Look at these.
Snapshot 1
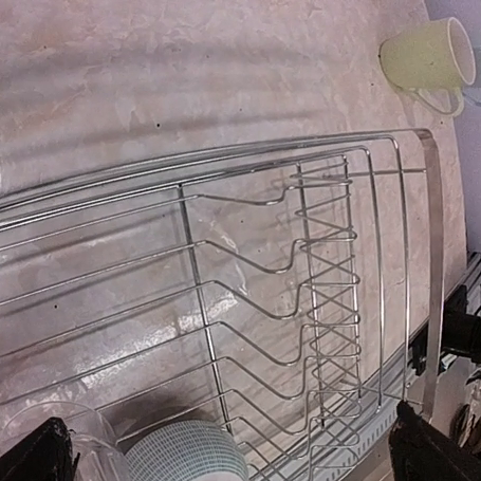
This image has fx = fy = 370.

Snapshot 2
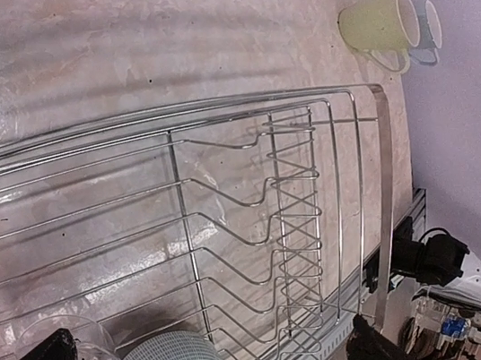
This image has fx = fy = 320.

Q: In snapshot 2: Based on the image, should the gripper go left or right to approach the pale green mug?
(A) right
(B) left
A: A
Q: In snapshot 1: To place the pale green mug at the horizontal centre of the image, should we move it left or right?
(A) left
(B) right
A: A
